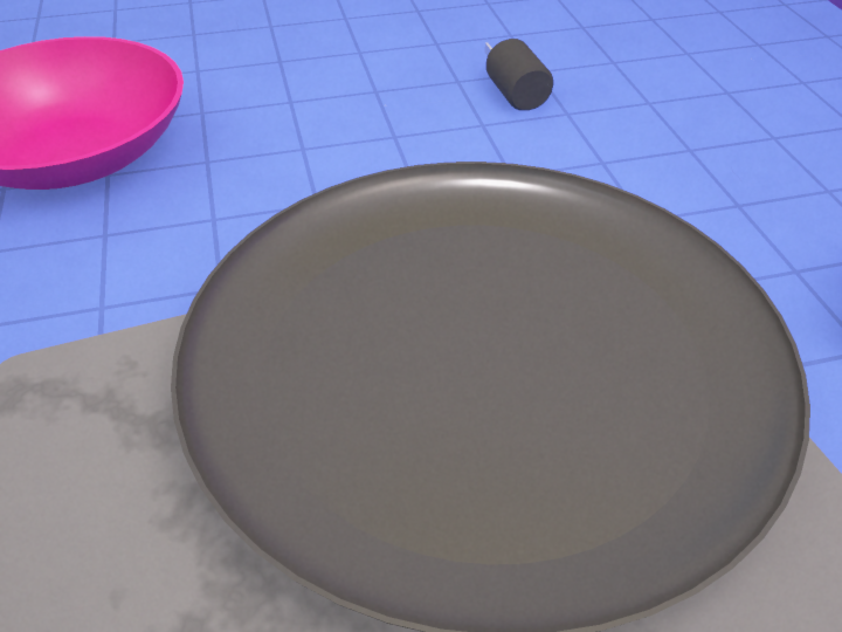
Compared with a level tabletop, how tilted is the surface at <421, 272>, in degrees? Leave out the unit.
0
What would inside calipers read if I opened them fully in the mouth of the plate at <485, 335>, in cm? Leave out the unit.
23.0
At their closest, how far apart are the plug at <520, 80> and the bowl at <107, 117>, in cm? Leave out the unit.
17.3
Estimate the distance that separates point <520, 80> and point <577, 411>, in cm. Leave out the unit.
22.3
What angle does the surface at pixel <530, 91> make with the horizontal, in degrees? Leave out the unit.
90
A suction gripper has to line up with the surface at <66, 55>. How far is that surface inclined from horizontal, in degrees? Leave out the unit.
61
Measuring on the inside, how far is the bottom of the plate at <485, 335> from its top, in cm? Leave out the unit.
1.5
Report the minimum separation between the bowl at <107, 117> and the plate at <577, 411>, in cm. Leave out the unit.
8.3
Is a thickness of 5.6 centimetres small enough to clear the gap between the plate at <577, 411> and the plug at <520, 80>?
yes
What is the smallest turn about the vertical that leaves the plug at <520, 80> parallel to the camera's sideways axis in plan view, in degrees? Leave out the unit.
73
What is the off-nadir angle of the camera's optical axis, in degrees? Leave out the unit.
45
